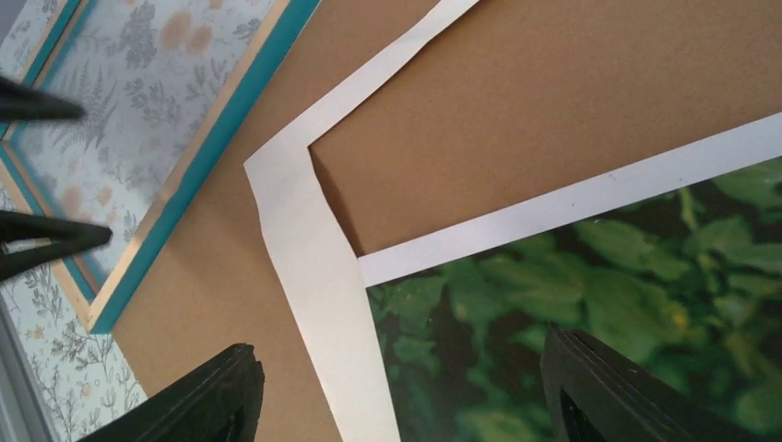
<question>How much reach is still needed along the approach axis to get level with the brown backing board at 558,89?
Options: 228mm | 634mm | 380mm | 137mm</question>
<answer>137mm</answer>
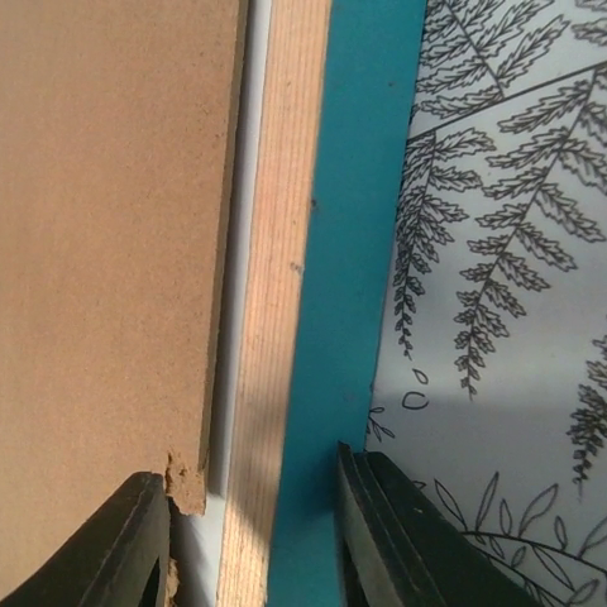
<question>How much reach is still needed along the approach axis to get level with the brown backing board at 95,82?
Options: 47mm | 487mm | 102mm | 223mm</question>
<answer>102mm</answer>
